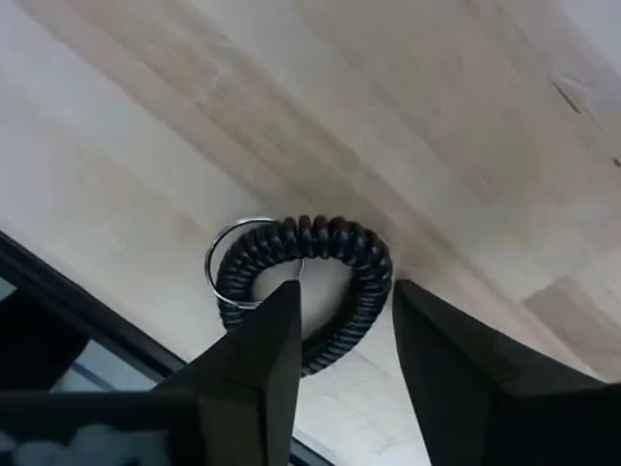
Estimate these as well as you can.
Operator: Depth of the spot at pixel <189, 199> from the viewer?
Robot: 106mm
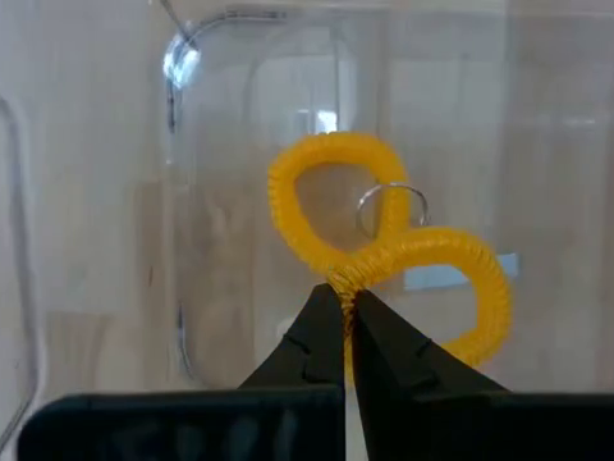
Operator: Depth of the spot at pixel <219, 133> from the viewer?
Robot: 153mm
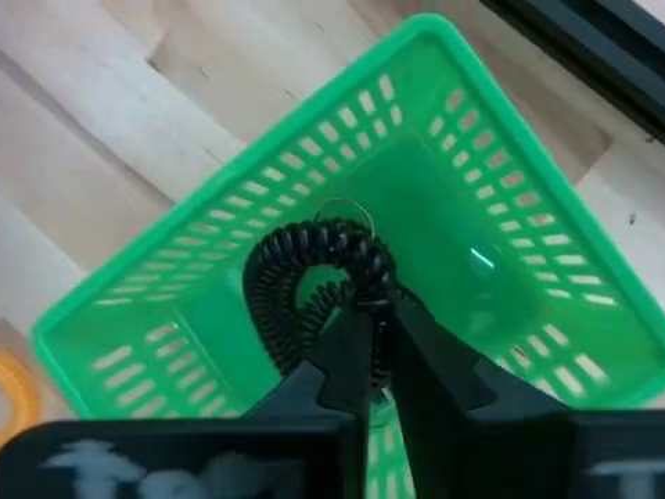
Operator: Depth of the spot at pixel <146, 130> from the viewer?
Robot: 195mm
